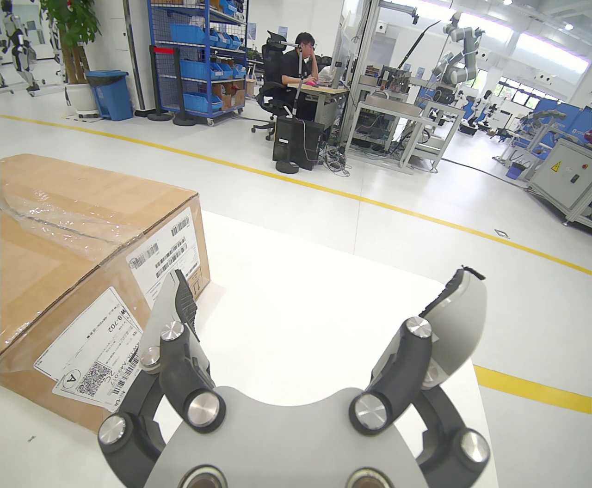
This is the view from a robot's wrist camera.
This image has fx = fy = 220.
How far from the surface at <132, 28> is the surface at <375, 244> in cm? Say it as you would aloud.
Three hundred eighty-one centimetres.

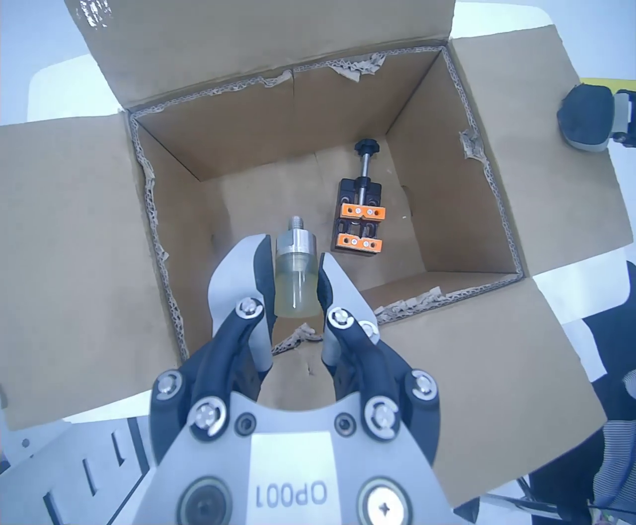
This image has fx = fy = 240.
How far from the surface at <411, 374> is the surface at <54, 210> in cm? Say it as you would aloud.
Twenty-five centimetres.

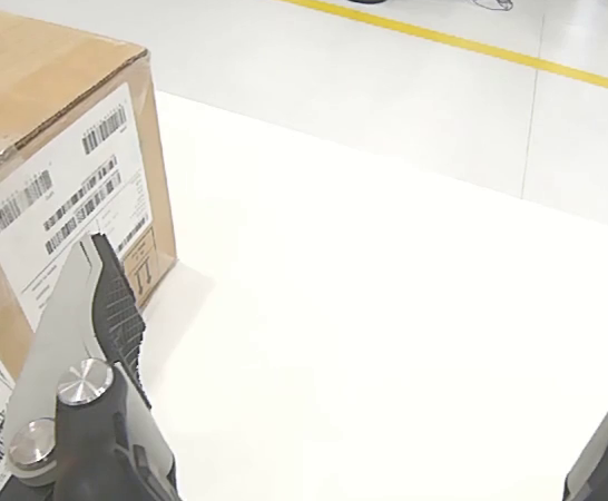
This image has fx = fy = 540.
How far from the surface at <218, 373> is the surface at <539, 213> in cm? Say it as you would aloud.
Twenty-nine centimetres.

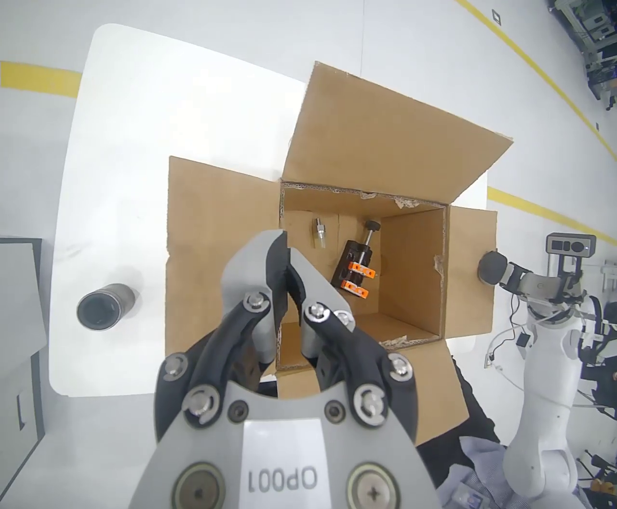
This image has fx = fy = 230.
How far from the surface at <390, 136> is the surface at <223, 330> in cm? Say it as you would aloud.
Twenty-six centimetres.

